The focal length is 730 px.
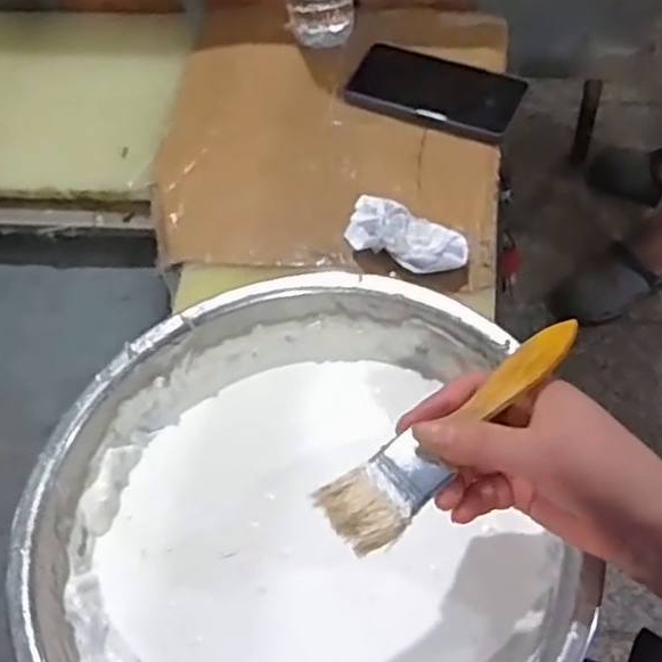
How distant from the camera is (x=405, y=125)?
28.01 inches

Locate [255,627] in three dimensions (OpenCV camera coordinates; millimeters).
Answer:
(-46, 183, 436)

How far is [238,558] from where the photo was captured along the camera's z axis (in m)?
0.463

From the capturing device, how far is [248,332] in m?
0.527

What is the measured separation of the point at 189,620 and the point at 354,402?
18.0cm

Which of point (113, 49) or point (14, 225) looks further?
point (113, 49)

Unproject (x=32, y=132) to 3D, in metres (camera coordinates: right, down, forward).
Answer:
(-0.283, -0.185, 0.775)

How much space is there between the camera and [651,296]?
1.468m

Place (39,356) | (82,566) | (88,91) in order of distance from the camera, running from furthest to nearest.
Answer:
(88,91) → (39,356) → (82,566)

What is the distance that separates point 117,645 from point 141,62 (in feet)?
1.945

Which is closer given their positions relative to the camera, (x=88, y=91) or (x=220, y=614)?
(x=220, y=614)

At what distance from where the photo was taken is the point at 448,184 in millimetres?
673

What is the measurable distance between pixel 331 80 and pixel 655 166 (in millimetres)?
1090

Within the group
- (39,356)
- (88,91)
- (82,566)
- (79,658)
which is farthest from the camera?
(88,91)

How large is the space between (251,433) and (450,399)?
19.1 centimetres

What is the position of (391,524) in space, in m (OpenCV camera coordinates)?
(0.029, 0.092, 0.333)

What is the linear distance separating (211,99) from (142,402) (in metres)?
0.375

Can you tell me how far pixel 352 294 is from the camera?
0.507 metres

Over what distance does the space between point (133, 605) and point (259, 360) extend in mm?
187

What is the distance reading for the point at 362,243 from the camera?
616 mm

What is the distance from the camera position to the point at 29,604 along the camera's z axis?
419mm

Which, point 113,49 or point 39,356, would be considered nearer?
point 39,356

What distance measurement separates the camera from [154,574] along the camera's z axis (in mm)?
459
